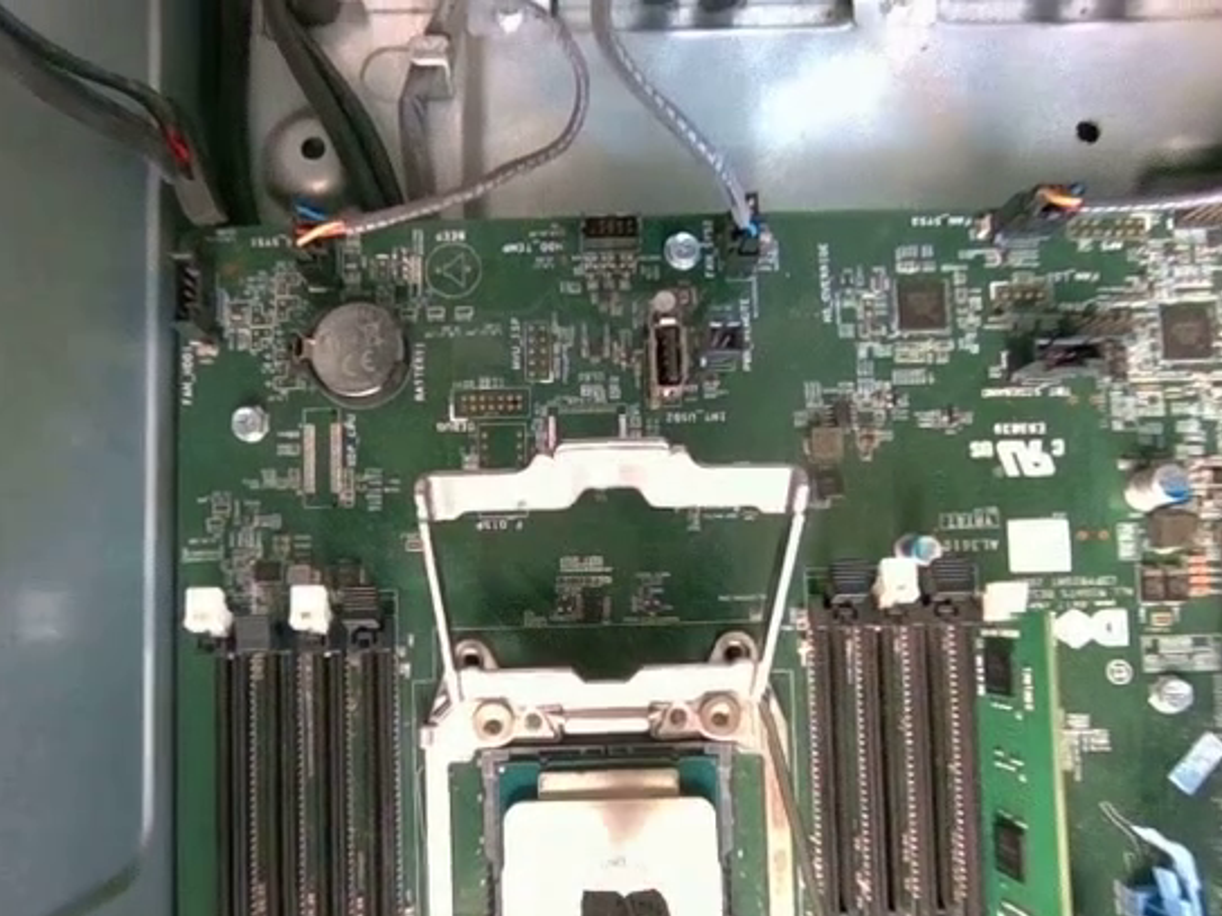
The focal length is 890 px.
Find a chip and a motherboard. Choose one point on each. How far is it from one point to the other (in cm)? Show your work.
Chip: at (923, 313), depth ~ 19.7 cm
Motherboard: at (583, 523), depth ~ 19.4 cm
Difference in the image plane ~ 8.9 cm
Depth difference = 19.7 - 19.4 = 0.3 cm
Total distance = sqrt(difference in the image plane**2 + depth difference**2) = sqrt(8.9**2 + 0.3**2) = 8.9 cm
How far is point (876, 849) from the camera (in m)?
0.186
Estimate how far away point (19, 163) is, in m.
0.146
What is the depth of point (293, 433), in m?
0.195
